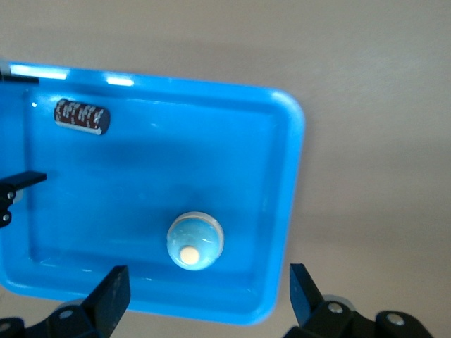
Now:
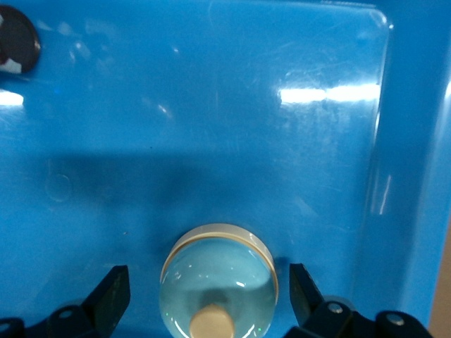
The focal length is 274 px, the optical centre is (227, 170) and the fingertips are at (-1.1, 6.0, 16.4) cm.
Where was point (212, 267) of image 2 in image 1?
[191, 231]
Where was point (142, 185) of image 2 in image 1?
[159, 192]
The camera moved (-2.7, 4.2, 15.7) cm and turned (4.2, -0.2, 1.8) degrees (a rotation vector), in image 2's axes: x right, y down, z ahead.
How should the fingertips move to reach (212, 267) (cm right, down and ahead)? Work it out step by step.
Match in image 1: (191, 231)
Lens distortion: small
With the camera's turn undone = (191, 231) rotated by (-4.2, 0.2, -1.8) degrees = (194, 254)
Shift in x = 194 − 212 = -18 px
Pixels from centre = 194 − 227 = -33 px
Depth = (focal length × move right − pixels from centre × move ahead) ÷ shift = (274 × (-2.7) − (-33) × 15.7) ÷ (-18) = (-739.8 − (-518.1)) ÷ (-18) = -221.7 ÷ (-18) = 12.3 cm
Right of the camera = (x − centre x) × depth ÷ focal length = (212 − 227) × 12.3 ÷ 274 = -0.7 cm
Down from the camera = (y − centre y) × depth ÷ focal length = (267 − 170) × 12.3 ÷ 274 = 4.4 cm
From the fingertips = (right, down, depth) − fingertips = (-0.7, 4.4, 12.3) − (-1.1, 6.0, 16.4) = (0.4, -1.6, -4.1) cm
Is that point where the fingertips would close? no
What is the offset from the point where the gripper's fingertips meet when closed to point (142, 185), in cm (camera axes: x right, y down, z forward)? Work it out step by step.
Match in image 1: (159, 192)
Lens distortion: small, but the shift is too small to rely on once the turn is undone
Estimated depth ≈ 15.4 cm
Right of the camera = (x − centre x) × depth ÷ focal length = (142 − 227) × 15.4 ÷ 274 = -4.8 cm
Down from the camera = (y − centre y) × depth ÷ focal length = (185 − 170) × 15.4 ÷ 274 = 0.8 cm
From the fingertips = (right, down, depth) − fingertips = (-4.8, 0.8, 15.4) − (-1.1, 6.0, 16.4) = (-3.7, -5.2, -1.0) cm
Is that point where the fingertips would close? no
